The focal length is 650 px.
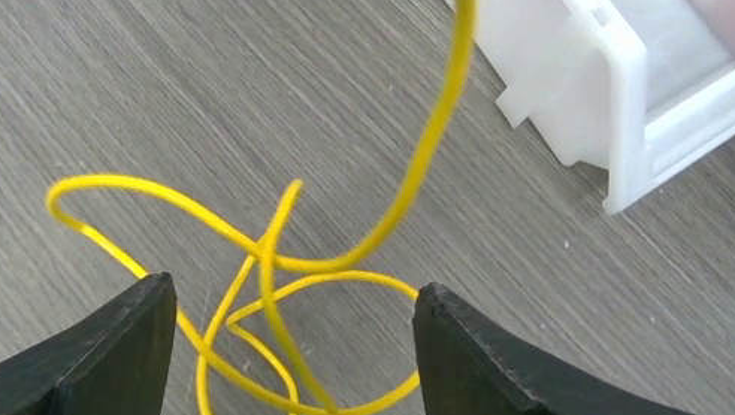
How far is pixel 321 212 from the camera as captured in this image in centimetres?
25.8

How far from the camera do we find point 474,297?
0.260m

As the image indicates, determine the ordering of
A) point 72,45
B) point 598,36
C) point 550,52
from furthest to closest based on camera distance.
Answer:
point 72,45 > point 550,52 > point 598,36

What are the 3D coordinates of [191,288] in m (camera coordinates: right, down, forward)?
(-0.067, 0.031, 0.241)

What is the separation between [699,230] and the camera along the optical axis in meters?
0.284

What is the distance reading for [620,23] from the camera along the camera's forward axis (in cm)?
20.9

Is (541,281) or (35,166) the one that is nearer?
(35,166)

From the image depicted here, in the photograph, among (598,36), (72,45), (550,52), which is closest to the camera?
(598,36)

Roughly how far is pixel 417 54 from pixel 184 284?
13.8 cm

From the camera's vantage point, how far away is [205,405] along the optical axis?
231 mm

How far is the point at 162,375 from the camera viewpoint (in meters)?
0.134

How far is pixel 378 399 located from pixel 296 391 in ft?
0.102

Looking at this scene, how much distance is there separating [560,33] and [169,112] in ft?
0.492

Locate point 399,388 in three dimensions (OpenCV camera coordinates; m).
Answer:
(0.012, 0.069, 0.245)

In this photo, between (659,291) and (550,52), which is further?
(659,291)

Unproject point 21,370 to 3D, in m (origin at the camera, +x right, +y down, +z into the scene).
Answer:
(-0.049, 0.023, 0.087)

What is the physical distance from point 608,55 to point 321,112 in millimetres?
111

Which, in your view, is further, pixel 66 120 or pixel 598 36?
pixel 66 120

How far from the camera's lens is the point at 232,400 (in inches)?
9.20

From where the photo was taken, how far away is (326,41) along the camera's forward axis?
0.278m

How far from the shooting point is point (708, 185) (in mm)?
290

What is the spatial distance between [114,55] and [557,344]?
214 mm

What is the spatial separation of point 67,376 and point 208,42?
0.208 meters
